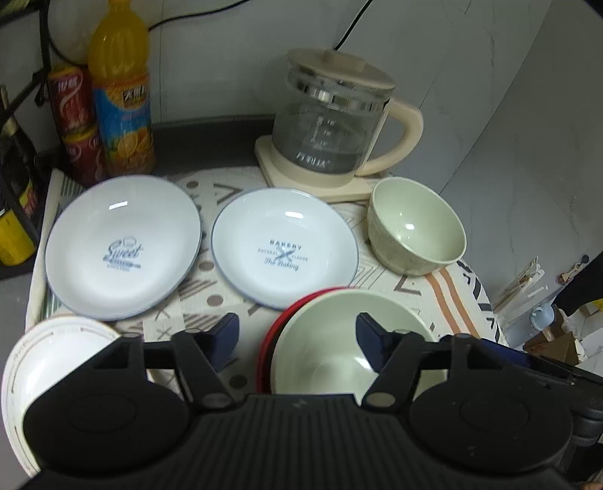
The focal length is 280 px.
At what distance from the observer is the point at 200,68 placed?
347 mm

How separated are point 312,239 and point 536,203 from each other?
0.809 metres

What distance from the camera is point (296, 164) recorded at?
14.89 inches

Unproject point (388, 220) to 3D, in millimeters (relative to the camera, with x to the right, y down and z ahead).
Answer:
(139, -48, 417)

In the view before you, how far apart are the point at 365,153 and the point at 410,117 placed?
0.088 m

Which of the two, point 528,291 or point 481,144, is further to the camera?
point 481,144

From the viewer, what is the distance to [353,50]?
16.10 inches

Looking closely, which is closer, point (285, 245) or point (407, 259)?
point (407, 259)

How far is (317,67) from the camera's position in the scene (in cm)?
27.9

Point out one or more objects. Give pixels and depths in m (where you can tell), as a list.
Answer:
- glass kettle (332, 124)
- orange juice bottle (121, 94): 0.250 m
- red bowl (270, 347)
- pale green bowl (417, 226): 0.411 m
- white bowl (42, 362)
- black rack (19, 210)

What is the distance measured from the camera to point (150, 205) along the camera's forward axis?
12.86 inches

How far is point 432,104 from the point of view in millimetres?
594

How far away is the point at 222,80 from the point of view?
0.381 metres

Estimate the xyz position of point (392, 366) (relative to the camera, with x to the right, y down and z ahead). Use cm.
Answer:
(2.8, 3.5, 7.7)

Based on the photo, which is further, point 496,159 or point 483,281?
point 483,281

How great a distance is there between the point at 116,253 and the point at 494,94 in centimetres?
102.3

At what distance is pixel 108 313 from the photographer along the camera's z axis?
23.0 centimetres

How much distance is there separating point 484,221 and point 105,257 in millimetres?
1084
